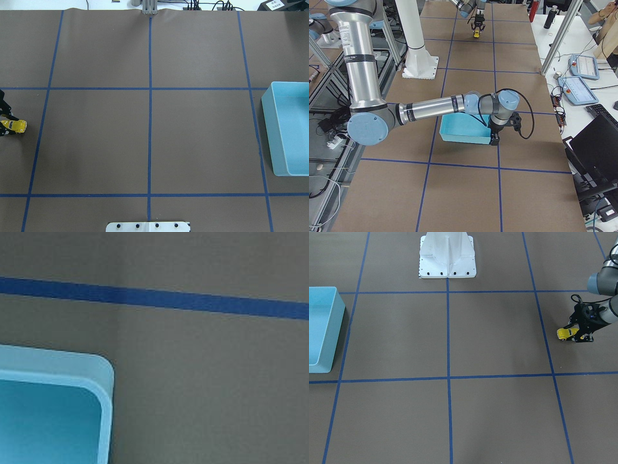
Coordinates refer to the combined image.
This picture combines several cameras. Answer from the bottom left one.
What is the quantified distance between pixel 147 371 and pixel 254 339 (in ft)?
0.226

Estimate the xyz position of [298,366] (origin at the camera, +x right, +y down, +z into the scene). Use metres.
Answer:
(0.089, 0.011, 0.337)

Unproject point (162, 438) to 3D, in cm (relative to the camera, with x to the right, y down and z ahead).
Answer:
(0.5, 5.7, 34.6)

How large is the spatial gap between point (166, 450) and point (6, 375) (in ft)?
0.426

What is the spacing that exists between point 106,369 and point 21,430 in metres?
0.069

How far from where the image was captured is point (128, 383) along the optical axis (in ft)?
1.117

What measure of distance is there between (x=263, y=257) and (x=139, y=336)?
3.53 inches

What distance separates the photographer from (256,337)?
0.335 m

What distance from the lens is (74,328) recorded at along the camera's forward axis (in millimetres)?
335

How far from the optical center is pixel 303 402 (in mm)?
341

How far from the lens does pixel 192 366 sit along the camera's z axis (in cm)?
33.8

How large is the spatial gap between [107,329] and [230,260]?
3.39 inches

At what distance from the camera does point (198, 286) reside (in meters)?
0.330

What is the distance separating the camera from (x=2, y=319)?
1.097ft

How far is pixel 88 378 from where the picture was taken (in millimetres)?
259

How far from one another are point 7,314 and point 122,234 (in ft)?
0.285

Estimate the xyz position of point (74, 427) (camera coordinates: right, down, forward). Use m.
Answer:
(-0.050, 0.049, 0.339)

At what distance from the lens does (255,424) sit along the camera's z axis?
1.128 ft
